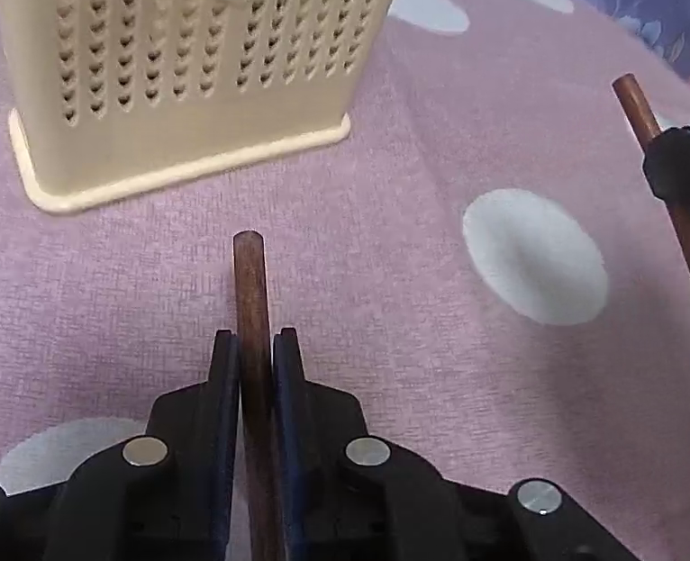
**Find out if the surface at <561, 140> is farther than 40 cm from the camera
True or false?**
false

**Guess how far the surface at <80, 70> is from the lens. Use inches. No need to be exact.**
5

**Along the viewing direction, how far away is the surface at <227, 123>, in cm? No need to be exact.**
18

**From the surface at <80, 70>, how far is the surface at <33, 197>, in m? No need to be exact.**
0.05

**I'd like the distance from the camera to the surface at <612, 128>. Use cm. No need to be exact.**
30

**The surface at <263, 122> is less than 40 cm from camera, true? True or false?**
true

